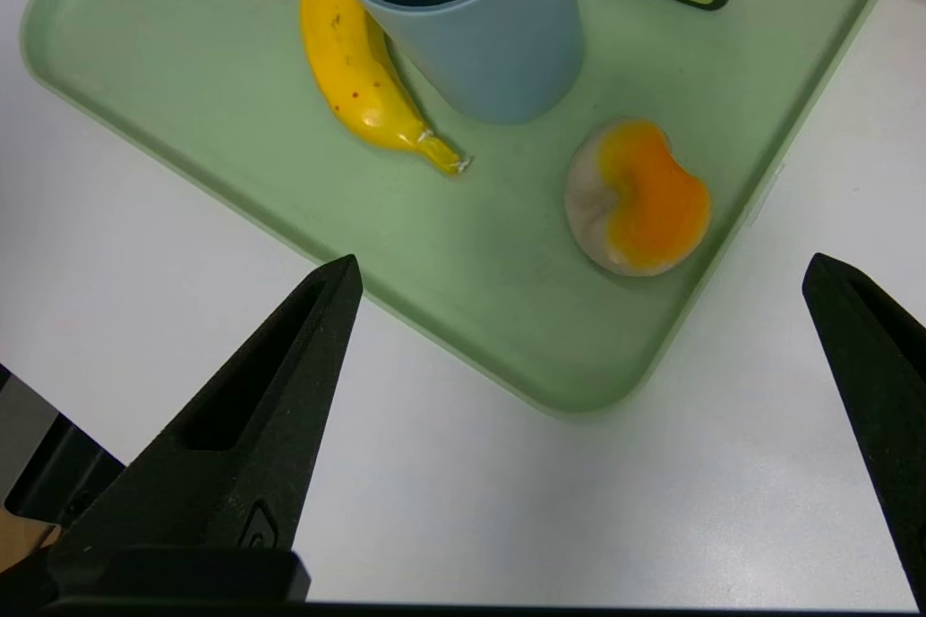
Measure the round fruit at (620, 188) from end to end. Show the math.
True size ≈ 5.8 cm
Endpoints: (584, 141), (678, 262)
Size in pixels = √((678 − 584)² + (262 − 141)²) = 153 px
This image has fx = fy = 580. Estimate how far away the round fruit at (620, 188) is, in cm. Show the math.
Depth = focal length × true size / size in pixels = 580 × 5.8 / 153 = 22.0 cm
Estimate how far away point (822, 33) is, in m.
0.24
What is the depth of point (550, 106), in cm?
25.8
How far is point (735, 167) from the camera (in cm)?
24.5
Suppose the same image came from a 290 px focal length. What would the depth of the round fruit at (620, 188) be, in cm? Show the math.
Depth = focal length × true size / size in pixels = 290 × 5.8 / 153 = 11.0 cm
